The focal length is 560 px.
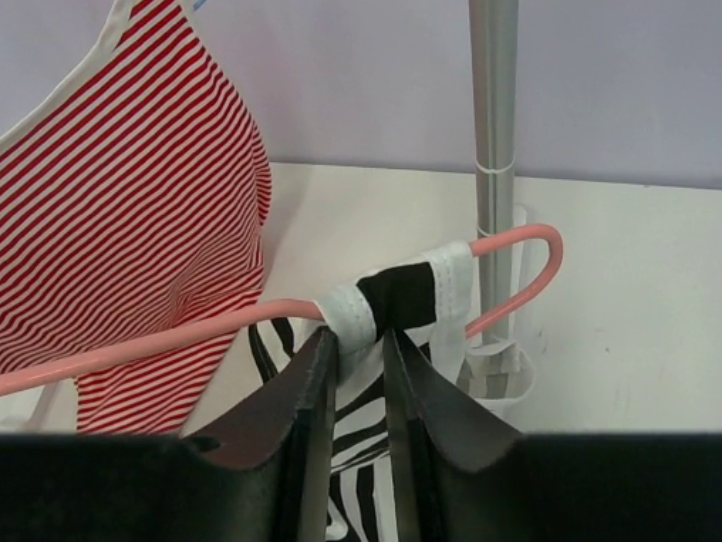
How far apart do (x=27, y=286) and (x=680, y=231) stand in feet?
2.096

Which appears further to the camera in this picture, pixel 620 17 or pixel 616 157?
pixel 616 157

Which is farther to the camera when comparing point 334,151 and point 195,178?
point 334,151

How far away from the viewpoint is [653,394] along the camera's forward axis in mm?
528

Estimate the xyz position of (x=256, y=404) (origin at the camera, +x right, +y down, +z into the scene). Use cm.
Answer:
(-1.7, 2.2, 9.2)

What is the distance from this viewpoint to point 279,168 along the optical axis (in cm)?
75.8

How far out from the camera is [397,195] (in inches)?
27.57

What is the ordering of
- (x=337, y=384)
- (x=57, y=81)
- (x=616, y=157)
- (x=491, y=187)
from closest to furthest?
1. (x=337, y=384)
2. (x=491, y=187)
3. (x=616, y=157)
4. (x=57, y=81)

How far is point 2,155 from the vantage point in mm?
357

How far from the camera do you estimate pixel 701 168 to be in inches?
24.04

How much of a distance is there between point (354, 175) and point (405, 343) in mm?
617

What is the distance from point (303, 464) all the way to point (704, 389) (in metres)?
0.562

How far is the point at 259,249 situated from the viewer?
0.643 metres

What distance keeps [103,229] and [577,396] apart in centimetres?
45.7

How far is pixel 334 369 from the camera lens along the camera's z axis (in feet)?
0.461

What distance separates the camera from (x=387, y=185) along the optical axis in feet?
2.333

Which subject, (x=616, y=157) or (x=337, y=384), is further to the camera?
(x=616, y=157)

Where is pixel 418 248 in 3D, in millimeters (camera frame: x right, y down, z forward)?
(68, -27, 656)

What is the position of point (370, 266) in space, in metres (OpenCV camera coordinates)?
(0.011, -0.005, 0.655)

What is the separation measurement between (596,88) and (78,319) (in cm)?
53.6

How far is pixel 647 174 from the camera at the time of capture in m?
0.638

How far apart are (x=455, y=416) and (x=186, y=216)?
45.7cm

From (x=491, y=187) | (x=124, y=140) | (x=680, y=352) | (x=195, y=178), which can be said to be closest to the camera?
(x=491, y=187)
